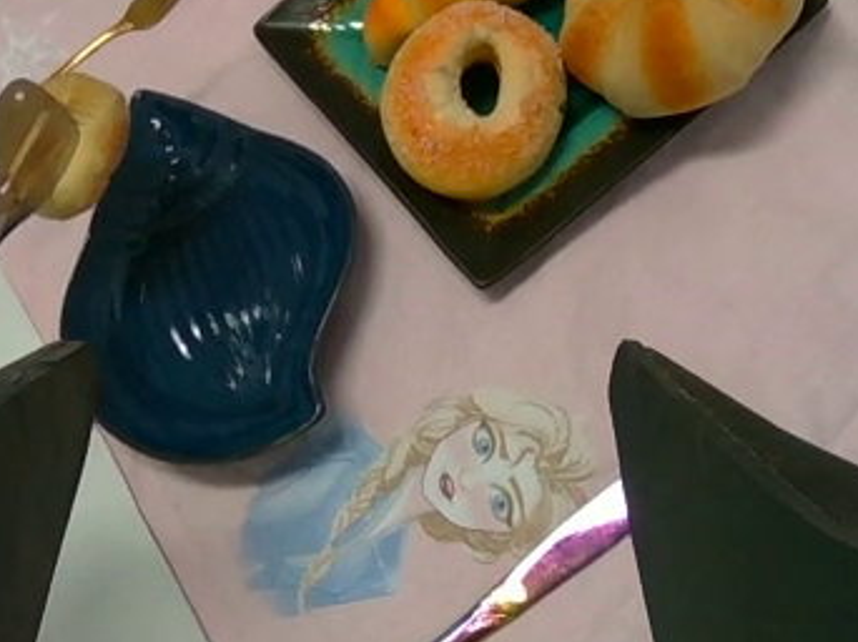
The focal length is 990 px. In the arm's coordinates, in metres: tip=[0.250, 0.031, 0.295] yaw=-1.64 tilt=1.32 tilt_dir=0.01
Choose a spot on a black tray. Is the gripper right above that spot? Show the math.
Black tray: at (344, 56)
Where the gripper would land: (604, 571)
Gap right in the image ≈ -0.110 m
Gap up in the image ≈ 0.260 m
Image right, in the arm's axes = (cos(yaw), sin(yaw)) = (cos(-1.64), sin(-1.64)) = (-0.069, -0.998)
Image up, in the arm's axes = (-sin(yaw), cos(yaw)) = (0.998, -0.069)
Move = gap right × image right + gap up × image up = -0.110 × (-0.069, -0.998) + 0.260 × (0.998, -0.069) = (0.267, 0.092) m
Target = tip + move = (0.250, 0.031) + (0.267, 0.092) = (0.517, 0.123) m
Length of the move = √(0.267² + 0.092²) = 0.282 m
Lined up (within 0.02 m)? 0.282 ≥ 0.02, so no
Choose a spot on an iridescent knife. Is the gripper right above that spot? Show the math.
Iridescent knife: at (467, 633)
Where the gripper would land: (604, 571)
Gap right in the image ≈ -0.058 m
Gap up in the image ≈ -0.023 m
Image right, in the arm's axes = (cos(yaw), sin(yaw)) = (cos(-1.64), sin(-1.64)) = (-0.069, -0.998)
Image up, in the arm's axes = (-sin(yaw), cos(yaw)) = (0.998, -0.069)
Move = gap right × image right + gap up × image up = -0.058 × (-0.069, -0.998) + (-0.023) × (0.998, -0.069) = (-0.019, 0.059) m
Target = tip + move = (0.250, 0.031) + (-0.019, 0.059) = (0.231, 0.090) m
Length of the move = √((-0.019)² + 0.059²) = 0.062 m
Lined up (within 0.02 m)? 0.062 ≥ 0.02, so no
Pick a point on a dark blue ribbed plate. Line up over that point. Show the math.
Dark blue ribbed plate: at (211, 282)
Where the gripper would land: (604, 571)
Gap right in the image ≈ -0.173 m
Gap up in the image ≈ 0.137 m
Image right, in the arm's axes = (cos(yaw), sin(yaw)) = (cos(-1.64), sin(-1.64)) = (-0.069, -0.998)
Image up, in the arm's axes = (-sin(yaw), cos(yaw)) = (0.998, -0.069)
Move = gap right × image right + gap up × image up = -0.173 × (-0.069, -0.998) + 0.137 × (0.998, -0.069) = (0.149, 0.163) m
Target = tip + move = (0.250, 0.031) + (0.149, 0.163) = (0.399, 0.194) m
Length of the move = √(0.149² + 0.163²) = 0.221 m
Lined up to begin with (within 0.02 m)? 0.221 ≥ 0.02, so no
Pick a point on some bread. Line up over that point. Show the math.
Bread: at (86, 139)
Where the gripper would land: (604, 571)
Gap right in the image ≈ -0.192 m
Gap up in the image ≈ 0.173 m
Image right, in the arm's axes = (cos(yaw), sin(yaw)) = (cos(-1.64), sin(-1.64)) = (-0.069, -0.998)
Image up, in the arm's axes = (-sin(yaw), cos(yaw)) = (0.998, -0.069)
Move = gap right × image right + gap up × image up = -0.192 × (-0.069, -0.998) + 0.173 × (0.998, -0.069) = (0.186, 0.180) m
Target = tip + move = (0.250, 0.031) + (0.186, 0.180) = (0.436, 0.211) m
Length of the move = √(0.186² + 0.180²) = 0.259 m
Lined up to begin with (within 0.02 m)? 0.259 ≥ 0.02, so no
